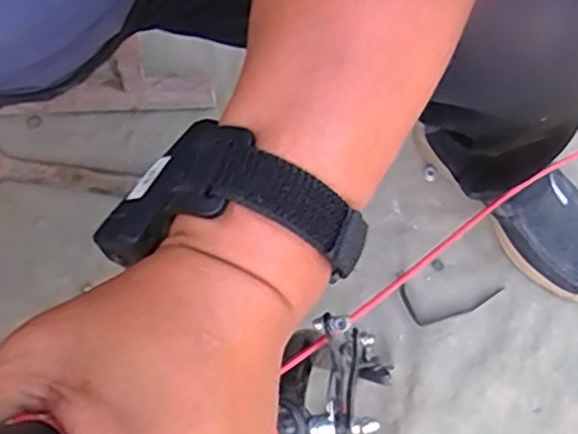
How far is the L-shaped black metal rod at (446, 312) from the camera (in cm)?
74.4
